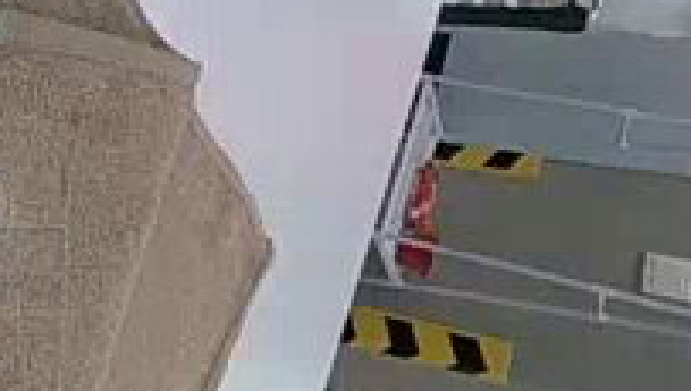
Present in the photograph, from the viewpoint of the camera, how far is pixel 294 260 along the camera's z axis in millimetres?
473

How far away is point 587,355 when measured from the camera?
81.50 inches

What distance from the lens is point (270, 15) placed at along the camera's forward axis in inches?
15.19

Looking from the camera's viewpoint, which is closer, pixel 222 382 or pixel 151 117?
pixel 151 117

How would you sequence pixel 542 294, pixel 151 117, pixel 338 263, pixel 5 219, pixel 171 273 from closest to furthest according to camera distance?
pixel 5 219 < pixel 151 117 < pixel 171 273 < pixel 338 263 < pixel 542 294

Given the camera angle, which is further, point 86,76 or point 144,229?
point 144,229

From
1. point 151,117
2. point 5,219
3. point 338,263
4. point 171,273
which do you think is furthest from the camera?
point 338,263

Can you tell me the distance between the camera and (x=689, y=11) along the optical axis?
8146 mm

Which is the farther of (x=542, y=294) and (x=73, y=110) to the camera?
(x=542, y=294)

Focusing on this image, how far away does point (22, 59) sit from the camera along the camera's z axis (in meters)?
0.201

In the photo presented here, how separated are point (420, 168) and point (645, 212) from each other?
0.647 metres

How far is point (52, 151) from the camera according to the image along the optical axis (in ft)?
0.720

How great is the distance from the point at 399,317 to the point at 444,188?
451mm

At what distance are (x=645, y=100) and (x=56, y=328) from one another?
247.5 centimetres

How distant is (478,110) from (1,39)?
238.0 centimetres

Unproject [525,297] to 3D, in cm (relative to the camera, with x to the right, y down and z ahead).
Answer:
(48.7, 27.4, 216.3)

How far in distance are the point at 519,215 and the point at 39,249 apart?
2.179 metres

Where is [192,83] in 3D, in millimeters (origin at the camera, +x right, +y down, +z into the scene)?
(-56, -41, 262)

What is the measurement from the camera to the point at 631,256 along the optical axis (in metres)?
2.188

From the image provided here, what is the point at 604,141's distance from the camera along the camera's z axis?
2.369 m

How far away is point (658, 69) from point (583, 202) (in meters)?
0.571

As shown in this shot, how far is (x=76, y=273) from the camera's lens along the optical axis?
0.775ft

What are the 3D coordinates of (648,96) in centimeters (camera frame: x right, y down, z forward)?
(95.2, -32.2, 245.9)
